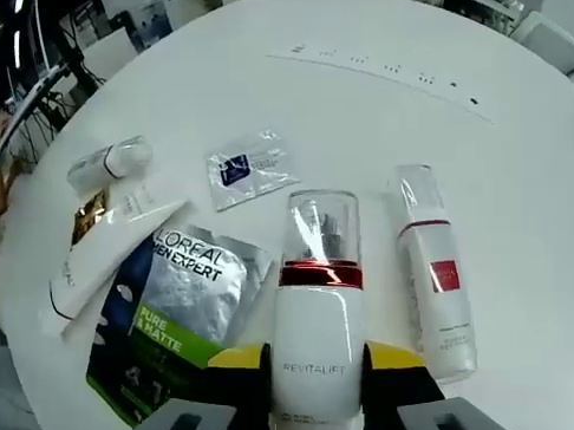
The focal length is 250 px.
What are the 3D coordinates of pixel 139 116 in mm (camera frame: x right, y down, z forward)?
(-199, -133, 273)

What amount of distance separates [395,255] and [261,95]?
0.201m

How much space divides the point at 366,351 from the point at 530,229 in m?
0.167

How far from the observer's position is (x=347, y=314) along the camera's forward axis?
91 millimetres

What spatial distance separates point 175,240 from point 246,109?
14.1 cm

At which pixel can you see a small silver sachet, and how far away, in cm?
(239, 167), 18.9 cm

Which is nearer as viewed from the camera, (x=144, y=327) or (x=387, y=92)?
(x=144, y=327)

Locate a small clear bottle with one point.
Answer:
(108, 162)

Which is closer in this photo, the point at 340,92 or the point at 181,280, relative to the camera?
the point at 181,280

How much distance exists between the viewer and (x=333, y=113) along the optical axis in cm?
20.5

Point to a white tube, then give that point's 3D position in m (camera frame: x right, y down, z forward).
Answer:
(108, 254), at (-0.138, 0.026, 0.153)

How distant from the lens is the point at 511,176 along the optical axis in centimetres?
14.9

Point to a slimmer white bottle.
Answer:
[432,290]

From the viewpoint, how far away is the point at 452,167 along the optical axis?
0.530 feet

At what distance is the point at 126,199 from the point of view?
0.584 feet

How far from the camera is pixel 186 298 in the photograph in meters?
0.141

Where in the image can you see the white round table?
(559,152)

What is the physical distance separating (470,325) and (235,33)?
518 mm

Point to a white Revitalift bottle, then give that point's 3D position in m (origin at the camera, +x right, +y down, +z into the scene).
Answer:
(318,307), at (0.012, 0.036, 0.093)

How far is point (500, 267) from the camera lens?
118mm

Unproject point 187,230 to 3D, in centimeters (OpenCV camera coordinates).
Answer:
(-7.1, 1.0, 16.8)

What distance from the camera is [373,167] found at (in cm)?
17.1

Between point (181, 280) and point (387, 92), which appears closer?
point (181, 280)
